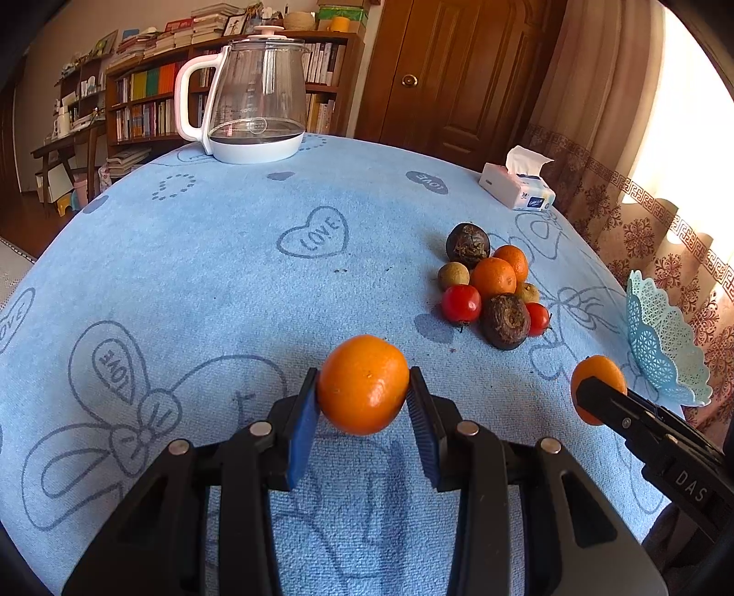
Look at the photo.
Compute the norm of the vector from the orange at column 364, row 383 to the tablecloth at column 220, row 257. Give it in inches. The distance of the orange at column 364, row 383 from the tablecloth at column 220, row 257 is about 6.2 inches.
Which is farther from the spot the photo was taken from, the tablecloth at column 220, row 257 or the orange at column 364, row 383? Between the tablecloth at column 220, row 257 and the orange at column 364, row 383, the object deeper in the scene is the tablecloth.
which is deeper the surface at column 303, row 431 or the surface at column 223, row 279 Depth comparison of the surface at column 303, row 431 and the surface at column 223, row 279: the farther is the surface at column 223, row 279.
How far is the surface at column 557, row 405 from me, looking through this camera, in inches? From the lens, the surface at column 557, row 405 is about 6.2 inches away.
